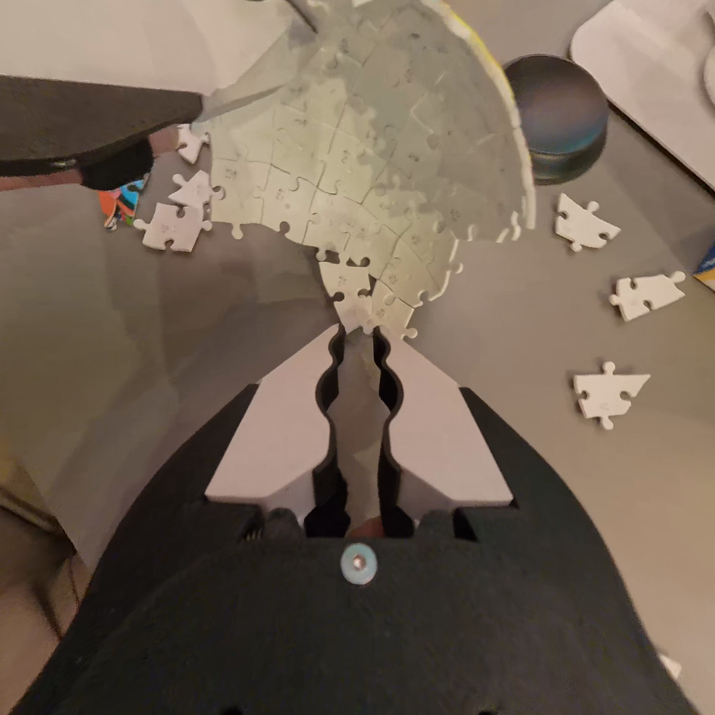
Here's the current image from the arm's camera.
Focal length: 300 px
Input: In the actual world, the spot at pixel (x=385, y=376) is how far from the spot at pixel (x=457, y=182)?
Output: Roughly 0.091 m
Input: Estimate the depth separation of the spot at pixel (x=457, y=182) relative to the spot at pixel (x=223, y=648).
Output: Roughly 0.088 m
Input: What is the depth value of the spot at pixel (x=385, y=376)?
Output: Roughly 0.104 m
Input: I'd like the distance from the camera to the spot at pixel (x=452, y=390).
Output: Roughly 0.094 m
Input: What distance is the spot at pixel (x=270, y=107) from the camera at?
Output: Roughly 0.127 m
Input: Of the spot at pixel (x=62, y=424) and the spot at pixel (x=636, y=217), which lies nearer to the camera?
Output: The spot at pixel (x=62, y=424)
